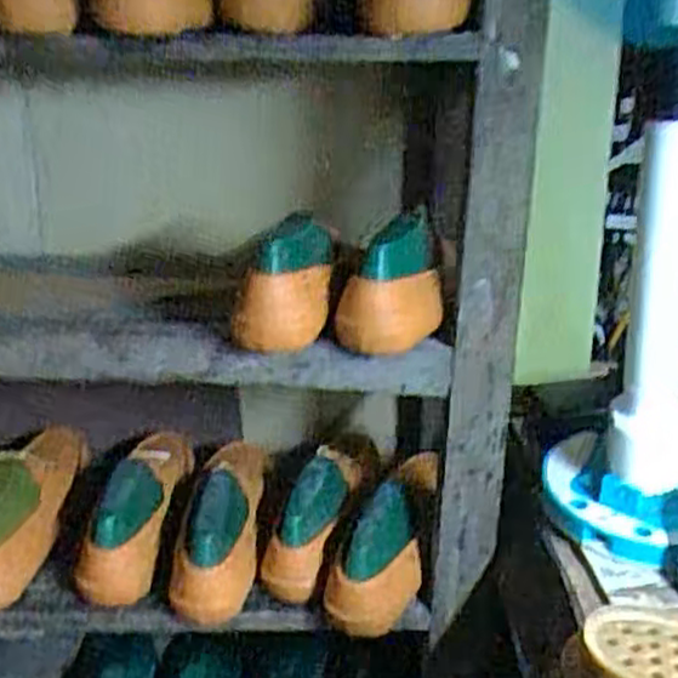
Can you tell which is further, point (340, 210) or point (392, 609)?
point (340, 210)

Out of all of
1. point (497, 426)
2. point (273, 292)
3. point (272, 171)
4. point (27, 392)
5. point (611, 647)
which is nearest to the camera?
point (611, 647)

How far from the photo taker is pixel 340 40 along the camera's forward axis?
0.685 meters

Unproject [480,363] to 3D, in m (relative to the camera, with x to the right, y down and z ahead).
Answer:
(0.118, 0.020, 0.721)

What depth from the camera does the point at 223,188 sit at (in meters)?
0.981

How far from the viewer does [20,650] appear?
1051 millimetres

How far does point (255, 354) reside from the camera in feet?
2.358

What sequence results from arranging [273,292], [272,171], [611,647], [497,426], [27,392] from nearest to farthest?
[611,647], [273,292], [497,426], [272,171], [27,392]

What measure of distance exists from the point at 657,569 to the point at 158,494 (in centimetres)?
48.9

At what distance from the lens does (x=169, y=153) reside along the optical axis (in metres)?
0.975

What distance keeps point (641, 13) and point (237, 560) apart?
610 millimetres

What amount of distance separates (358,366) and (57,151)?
1.779ft

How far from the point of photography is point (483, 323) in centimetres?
71.3

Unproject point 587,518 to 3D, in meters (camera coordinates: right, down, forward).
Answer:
(0.200, 0.144, 0.694)

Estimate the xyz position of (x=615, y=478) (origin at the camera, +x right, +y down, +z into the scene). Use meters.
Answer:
(0.222, 0.112, 0.696)

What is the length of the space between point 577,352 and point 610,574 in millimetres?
342

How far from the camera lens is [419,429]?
3.651 ft

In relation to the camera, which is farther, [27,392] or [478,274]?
[27,392]

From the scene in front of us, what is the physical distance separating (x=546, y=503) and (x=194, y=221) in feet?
1.730

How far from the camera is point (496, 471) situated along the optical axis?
0.794m

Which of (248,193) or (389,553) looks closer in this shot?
(389,553)

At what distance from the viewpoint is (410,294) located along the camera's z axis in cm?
67.7

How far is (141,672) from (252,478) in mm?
312
